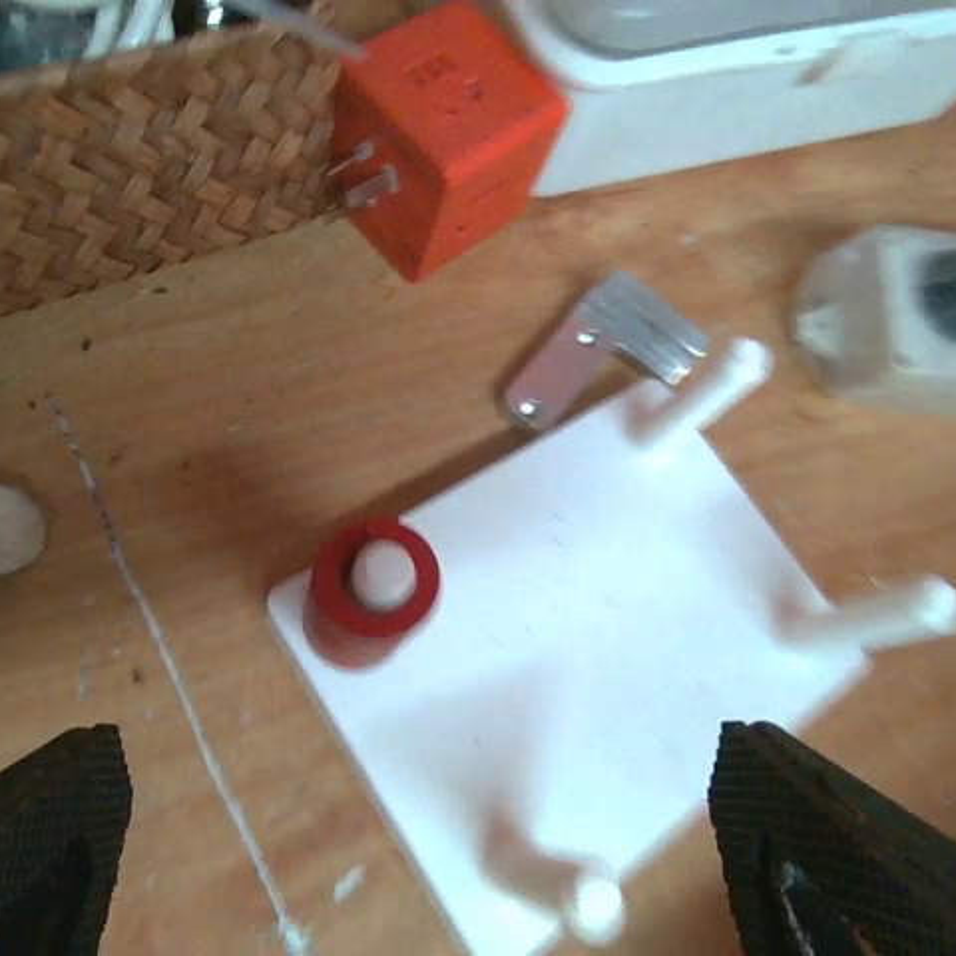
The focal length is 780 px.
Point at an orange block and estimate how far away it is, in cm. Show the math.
Location: (449, 120)
Opposite edges: (351, 214), (522, 56)
Apparent size = √((522 − 351)² + (214 − 56)²) = 233 px
Physical size ≈ 7.9 cm
Distance from the camera = focal length × physical size ÷ apparent size = 780 × 7.9 ÷ 233 = 26.4 cm
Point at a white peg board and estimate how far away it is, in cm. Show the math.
Location: (618, 578)
Opposite edges: (470, 481), (680, 826)
Apparent size = √((680 − 470)² + (826 − 481)²) = 404 px
Physical size ≈ 11.9 cm
Distance from the camera = focal length × physical size ÷ apparent size = 780 × 11.9 ÷ 404 = 23.0 cm
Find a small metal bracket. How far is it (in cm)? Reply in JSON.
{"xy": [622, 319], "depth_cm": 28.7}
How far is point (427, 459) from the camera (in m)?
0.266
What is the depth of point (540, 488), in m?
0.252
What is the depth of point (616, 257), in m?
0.314
